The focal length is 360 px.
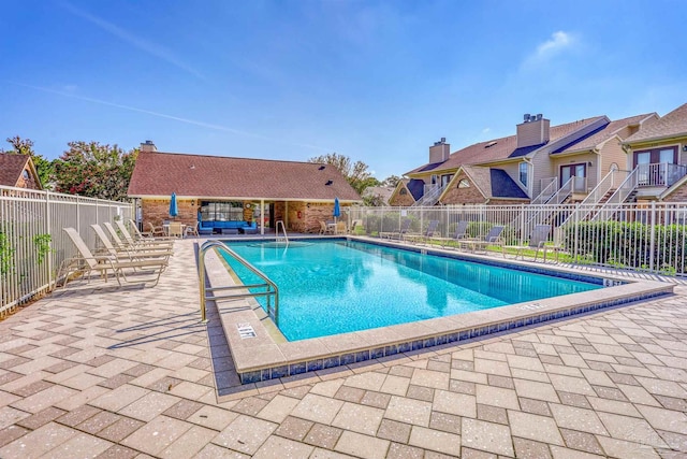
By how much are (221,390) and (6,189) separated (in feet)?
14.6

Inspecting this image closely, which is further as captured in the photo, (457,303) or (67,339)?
(457,303)

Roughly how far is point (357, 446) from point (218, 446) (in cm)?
82

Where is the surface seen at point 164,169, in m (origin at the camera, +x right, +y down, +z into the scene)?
(-10.54, -3.54, 20.94)

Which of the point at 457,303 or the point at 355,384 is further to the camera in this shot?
the point at 457,303

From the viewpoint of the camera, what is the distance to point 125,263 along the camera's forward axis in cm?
620

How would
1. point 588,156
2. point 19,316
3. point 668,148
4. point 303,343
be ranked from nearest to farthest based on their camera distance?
point 303,343, point 19,316, point 668,148, point 588,156

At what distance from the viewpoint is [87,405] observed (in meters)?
2.51

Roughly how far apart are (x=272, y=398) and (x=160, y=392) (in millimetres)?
848

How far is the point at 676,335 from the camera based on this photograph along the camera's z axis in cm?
413

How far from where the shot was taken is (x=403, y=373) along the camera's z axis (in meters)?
3.09

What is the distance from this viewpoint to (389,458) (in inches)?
78.9

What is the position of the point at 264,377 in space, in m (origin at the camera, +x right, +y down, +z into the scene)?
(-0.66, 1.23, 2.95)

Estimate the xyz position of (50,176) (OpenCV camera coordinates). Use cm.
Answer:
(-2150, -387, 2611)

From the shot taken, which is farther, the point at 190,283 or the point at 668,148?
the point at 668,148

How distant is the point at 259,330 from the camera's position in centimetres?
376

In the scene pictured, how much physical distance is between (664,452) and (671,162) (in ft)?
64.5

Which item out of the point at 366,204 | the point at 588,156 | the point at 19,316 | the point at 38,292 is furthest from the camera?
the point at 366,204

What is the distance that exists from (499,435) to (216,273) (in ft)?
20.6

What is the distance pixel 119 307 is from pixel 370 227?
16203 mm

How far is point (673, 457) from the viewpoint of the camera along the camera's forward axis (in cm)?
206

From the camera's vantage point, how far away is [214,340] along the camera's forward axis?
12.4 ft

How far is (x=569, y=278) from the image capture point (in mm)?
8438
